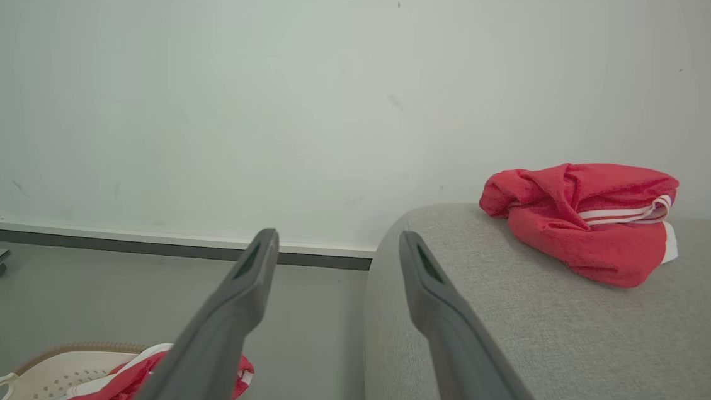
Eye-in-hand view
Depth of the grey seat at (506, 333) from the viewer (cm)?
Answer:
25.4
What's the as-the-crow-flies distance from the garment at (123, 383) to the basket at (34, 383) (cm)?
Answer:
12.1
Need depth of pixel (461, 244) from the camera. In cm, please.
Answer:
36.6
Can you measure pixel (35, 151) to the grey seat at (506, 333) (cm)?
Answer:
100.0
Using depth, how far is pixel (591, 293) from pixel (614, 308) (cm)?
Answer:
2.2
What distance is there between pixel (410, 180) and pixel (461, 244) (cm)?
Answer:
35.6
